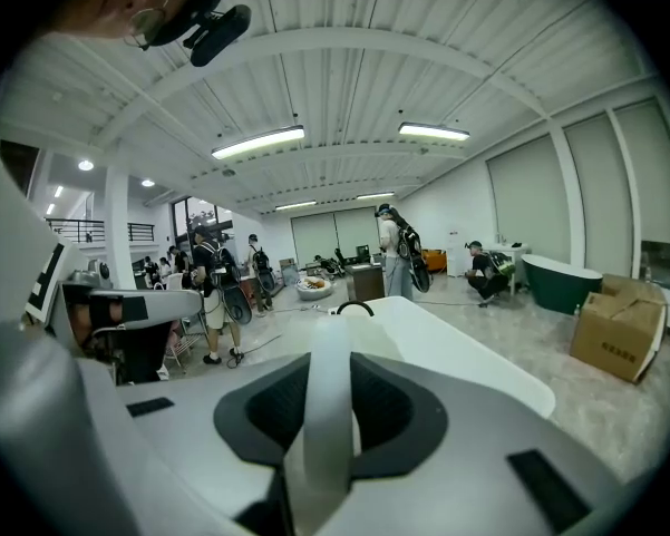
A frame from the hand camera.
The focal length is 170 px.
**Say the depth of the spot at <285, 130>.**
That's 1.59m.

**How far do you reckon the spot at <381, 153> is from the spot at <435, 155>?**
It comes to 1.11m.

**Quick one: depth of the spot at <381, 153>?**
2.58m.

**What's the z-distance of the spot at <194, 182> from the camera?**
Looks like 2.44m.

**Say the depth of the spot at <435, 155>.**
2.61m, roughly.

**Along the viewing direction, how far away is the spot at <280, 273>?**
That's 6.01m.

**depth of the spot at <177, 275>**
Roughly 2.25m from the viewpoint.

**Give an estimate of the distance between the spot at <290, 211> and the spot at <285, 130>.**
4.15m or so.

